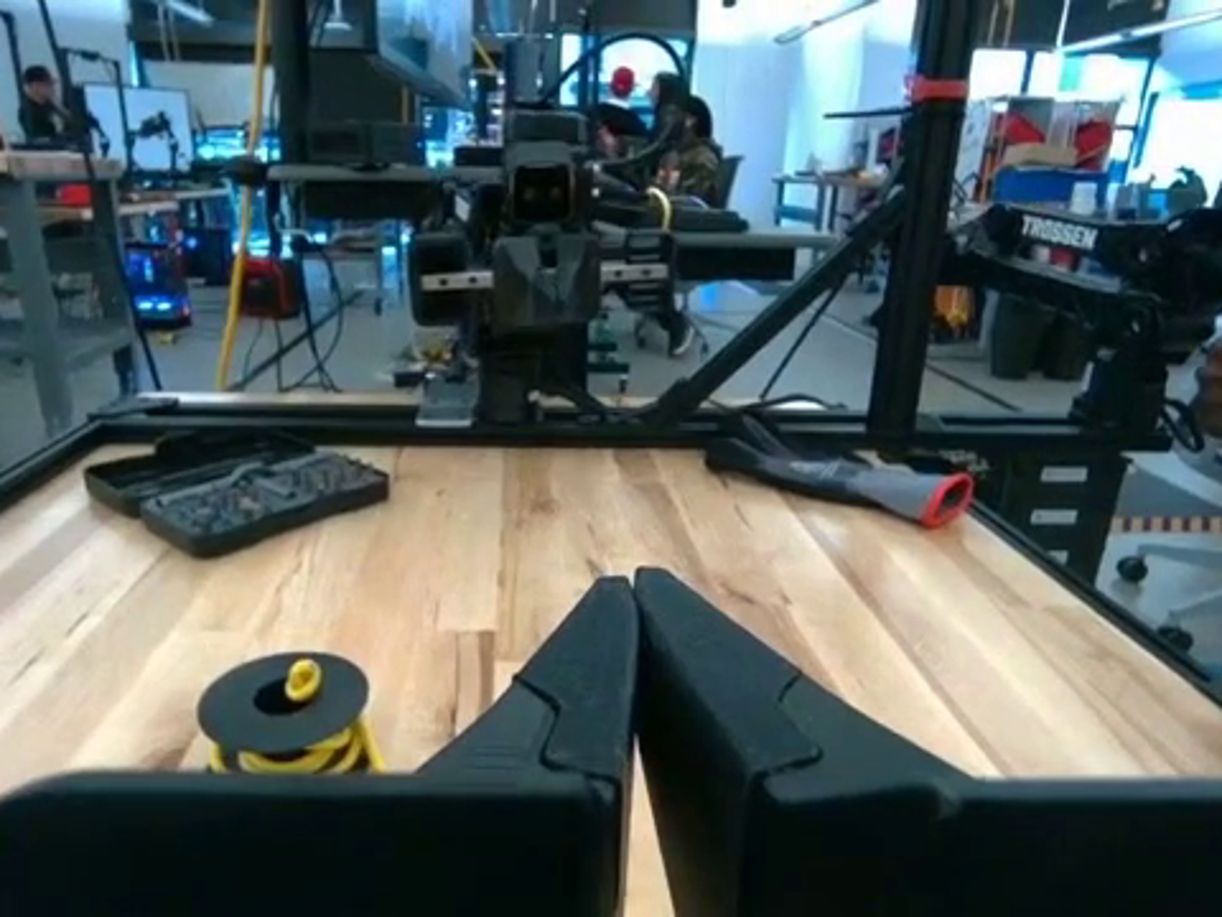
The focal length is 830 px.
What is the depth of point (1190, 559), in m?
2.133
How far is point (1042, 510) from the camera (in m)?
0.803
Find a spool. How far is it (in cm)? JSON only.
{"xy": [283, 709], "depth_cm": 33.6}
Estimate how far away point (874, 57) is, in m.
4.771
